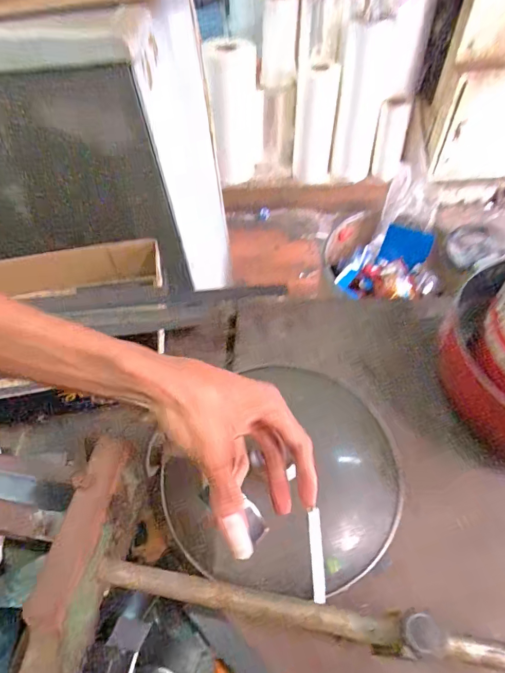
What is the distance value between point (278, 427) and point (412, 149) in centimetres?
207.5

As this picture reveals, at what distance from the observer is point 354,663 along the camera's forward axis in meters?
0.354

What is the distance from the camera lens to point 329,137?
1.829m

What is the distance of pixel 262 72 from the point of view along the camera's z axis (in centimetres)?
159.1

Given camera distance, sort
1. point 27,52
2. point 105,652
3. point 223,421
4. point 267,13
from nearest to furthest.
point 223,421
point 105,652
point 27,52
point 267,13

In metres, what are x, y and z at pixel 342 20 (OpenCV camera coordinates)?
(0.327, -1.146, 1.458)

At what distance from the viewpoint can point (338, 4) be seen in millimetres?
1438

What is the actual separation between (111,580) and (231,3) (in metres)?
2.137

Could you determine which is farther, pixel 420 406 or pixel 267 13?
pixel 267 13

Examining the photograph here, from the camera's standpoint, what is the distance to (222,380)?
264 millimetres

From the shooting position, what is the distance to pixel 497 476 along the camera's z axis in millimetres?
428

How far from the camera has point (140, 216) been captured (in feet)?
2.541

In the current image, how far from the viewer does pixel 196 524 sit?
41.1cm

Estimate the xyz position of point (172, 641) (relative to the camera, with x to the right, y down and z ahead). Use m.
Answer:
(-0.073, 0.280, 0.369)

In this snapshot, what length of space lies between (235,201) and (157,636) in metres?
1.751

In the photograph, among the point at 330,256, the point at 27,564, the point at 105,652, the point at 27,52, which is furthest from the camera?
the point at 330,256

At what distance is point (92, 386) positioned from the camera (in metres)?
0.253

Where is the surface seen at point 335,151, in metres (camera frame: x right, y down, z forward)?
(0.386, -0.860, 1.874)

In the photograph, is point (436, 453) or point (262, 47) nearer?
point (436, 453)

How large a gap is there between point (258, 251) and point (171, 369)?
1717mm

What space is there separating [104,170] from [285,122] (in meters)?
1.401

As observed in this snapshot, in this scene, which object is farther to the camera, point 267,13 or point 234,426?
point 267,13
